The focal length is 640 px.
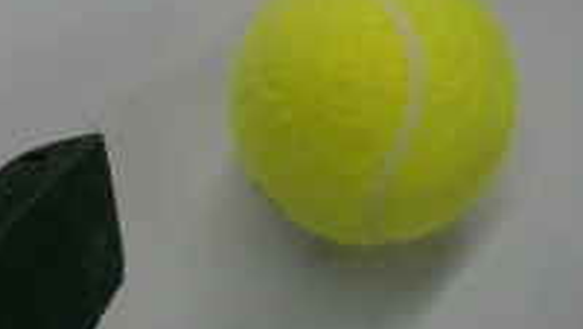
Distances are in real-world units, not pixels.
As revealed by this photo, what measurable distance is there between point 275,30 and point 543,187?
0.096m

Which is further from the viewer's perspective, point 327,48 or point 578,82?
point 578,82

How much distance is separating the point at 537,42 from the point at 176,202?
127 mm

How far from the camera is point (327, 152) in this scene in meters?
0.124

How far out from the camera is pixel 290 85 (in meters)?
0.125

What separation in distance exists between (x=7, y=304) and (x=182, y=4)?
5.78 inches

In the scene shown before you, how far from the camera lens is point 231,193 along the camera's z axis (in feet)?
0.565

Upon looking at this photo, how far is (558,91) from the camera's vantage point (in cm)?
19.5

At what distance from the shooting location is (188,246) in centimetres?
16.4

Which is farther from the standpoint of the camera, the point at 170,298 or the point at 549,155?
the point at 549,155

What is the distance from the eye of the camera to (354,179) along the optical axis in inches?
4.93

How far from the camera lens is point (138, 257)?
0.162 m

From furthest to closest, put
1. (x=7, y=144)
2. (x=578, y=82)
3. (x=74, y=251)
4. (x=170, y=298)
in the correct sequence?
(x=578, y=82) → (x=7, y=144) → (x=170, y=298) → (x=74, y=251)

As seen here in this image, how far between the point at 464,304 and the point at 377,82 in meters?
0.071

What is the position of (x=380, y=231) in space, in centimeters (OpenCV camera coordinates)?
(1.9, 1.5, 13.6)

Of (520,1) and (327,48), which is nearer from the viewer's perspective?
(327,48)

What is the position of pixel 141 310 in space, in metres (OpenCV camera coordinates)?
(-0.036, 0.036, 0.155)

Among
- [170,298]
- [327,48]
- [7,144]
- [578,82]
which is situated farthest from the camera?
[578,82]

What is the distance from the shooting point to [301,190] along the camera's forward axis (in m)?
0.132

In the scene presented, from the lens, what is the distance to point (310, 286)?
0.160 meters

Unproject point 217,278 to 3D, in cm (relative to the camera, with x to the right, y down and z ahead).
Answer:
(-1.8, 2.9, 16.0)

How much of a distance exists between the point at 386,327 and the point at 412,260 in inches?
0.79

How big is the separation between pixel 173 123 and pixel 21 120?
0.132ft
